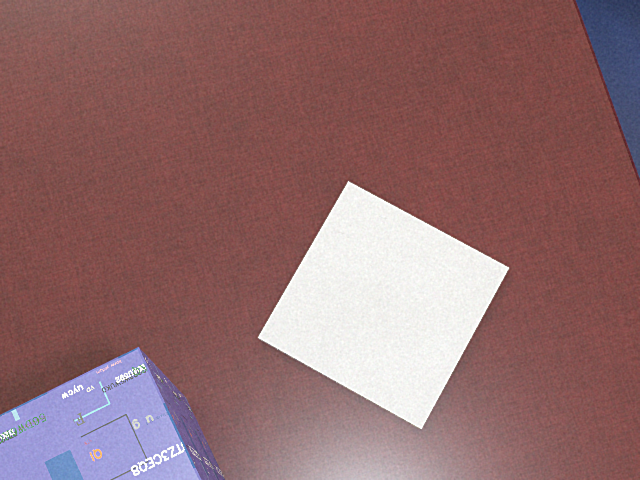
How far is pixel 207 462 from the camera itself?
600 millimetres

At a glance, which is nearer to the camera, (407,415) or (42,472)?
(42,472)

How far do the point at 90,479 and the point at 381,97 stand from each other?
0.291 meters

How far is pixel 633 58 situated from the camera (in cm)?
136.1

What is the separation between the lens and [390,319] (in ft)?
2.257

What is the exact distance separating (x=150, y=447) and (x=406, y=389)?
197mm

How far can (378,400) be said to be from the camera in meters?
0.679

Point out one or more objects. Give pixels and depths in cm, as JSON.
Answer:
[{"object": "tile", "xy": [384, 304], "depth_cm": 69.0}]

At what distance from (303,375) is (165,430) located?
0.179m

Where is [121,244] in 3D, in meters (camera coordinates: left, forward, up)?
(0.102, 0.703, -0.002)

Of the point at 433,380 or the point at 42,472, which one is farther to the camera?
the point at 433,380

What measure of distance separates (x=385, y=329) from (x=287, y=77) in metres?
0.145

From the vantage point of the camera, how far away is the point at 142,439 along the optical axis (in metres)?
0.514

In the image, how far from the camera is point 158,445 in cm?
51.4

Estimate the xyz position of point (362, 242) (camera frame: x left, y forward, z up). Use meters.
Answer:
(-0.022, 0.697, -0.001)

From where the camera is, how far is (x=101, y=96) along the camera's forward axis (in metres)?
0.722

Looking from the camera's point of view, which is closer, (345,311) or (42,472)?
(42,472)

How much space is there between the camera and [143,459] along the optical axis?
1.682 ft
